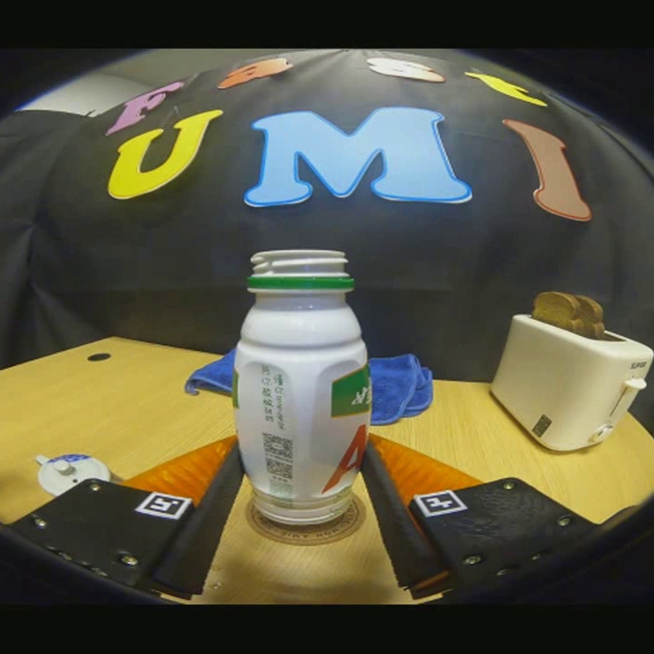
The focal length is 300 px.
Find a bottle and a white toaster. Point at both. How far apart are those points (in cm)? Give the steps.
Bottle: at (300, 355), depth ≈ 9.7 cm
White toaster: at (541, 389), depth ≈ 23.5 cm
Gap in the image plane ≈ 27.1 cm
Depth gap = 23.5 - 9.7 = 13.8 cm
Total distance = sqrt(gap in the image plane^2 + depth gap^2) = sqrt(27.1^2 + 13.8^2) = 30.4 cm
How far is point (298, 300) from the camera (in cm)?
9.8
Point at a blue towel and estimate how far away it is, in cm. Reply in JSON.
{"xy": [214, 378], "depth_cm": 38.9}
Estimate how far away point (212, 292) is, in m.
0.537
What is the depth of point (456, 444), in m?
0.250
